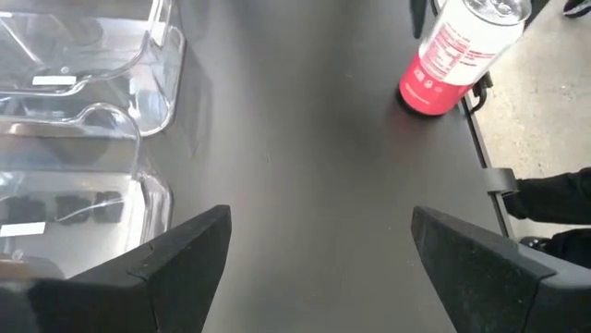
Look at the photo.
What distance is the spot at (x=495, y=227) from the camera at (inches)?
11.8 in
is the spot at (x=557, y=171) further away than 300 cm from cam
No
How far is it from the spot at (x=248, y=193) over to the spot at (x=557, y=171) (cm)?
160.0 cm
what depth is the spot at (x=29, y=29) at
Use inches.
13.0 in
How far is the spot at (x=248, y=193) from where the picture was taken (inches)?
11.4 in
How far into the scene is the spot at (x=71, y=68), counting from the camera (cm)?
31.7 cm
